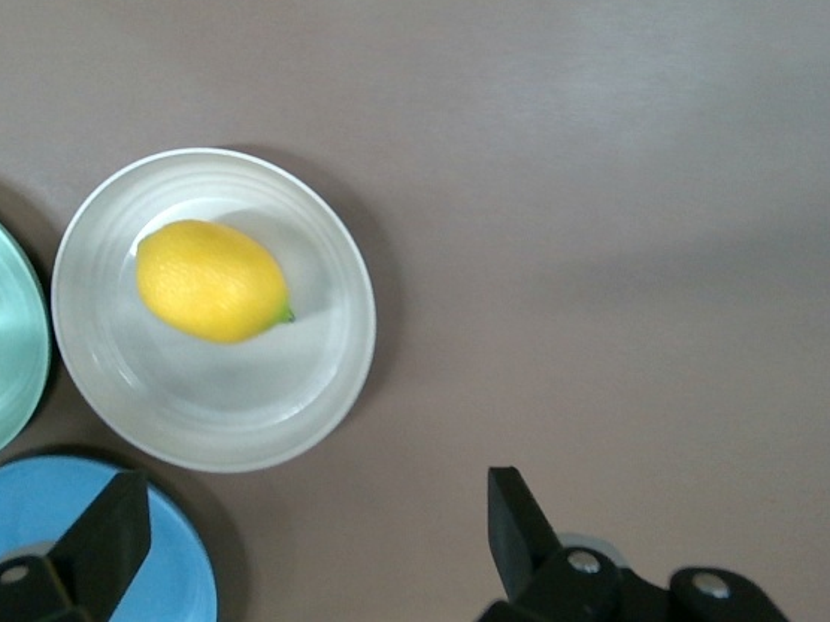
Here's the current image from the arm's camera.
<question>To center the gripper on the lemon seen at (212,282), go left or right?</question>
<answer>Left.</answer>
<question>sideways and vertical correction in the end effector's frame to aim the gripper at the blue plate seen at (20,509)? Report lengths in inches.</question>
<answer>Left: 8.8 in / down: 5.4 in.</answer>
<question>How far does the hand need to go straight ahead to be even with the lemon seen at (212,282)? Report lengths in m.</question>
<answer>About 0.143 m.</answer>
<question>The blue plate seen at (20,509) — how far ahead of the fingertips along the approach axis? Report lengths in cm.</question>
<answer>About 22.6 cm.</answer>
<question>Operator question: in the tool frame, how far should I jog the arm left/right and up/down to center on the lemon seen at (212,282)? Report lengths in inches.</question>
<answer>Left: 2.5 in / up: 1.4 in.</answer>
